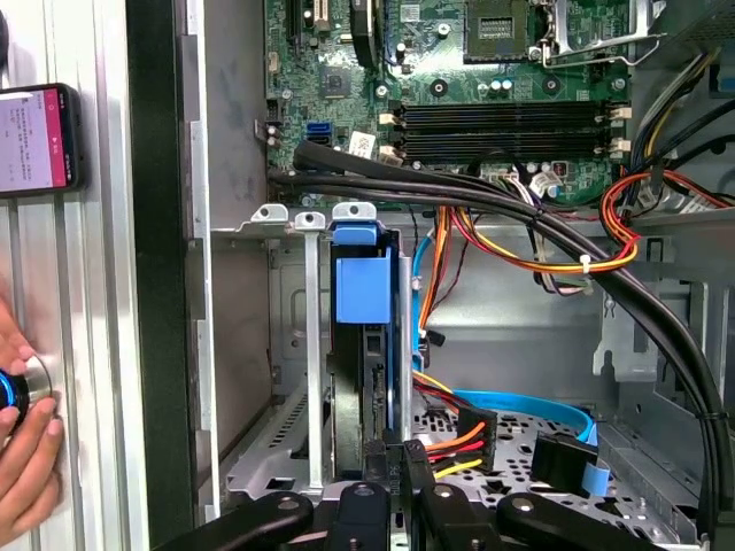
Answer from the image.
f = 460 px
I'm about to grab the small square chip located at <335, 83>. How wide is it?
=> 2.1 centimeters
From where this photo was taken, how far away is the phone located at <39, 115>?
1: 56.5 centimeters
2: 33.9 centimeters
3: 12.2 centimeters
4: 20.4 centimeters
=> 2: 33.9 centimeters
Ranking the white sticker located at <361, 142> and the small square chip located at <335, 83> by distance from the camera, which comes out farther?
1: the small square chip
2: the white sticker
=> 1: the small square chip
